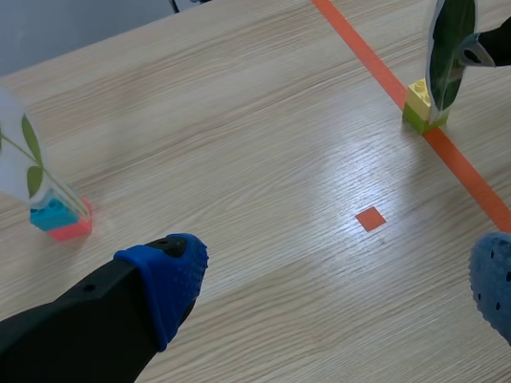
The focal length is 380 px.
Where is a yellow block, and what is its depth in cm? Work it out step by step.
Pixel: (418, 100)
Edges: (413, 83), (424, 120)
Size in pixels = √((424 − 413)² + (120 − 83)²) = 39 px
True size ≈ 3.6 cm
Distance = focal length × true size ÷ size in pixels = 380 × 3.6 ÷ 39 = 35.1 cm
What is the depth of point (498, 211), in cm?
32.8
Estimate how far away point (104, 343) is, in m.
0.077
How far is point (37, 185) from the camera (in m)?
0.284
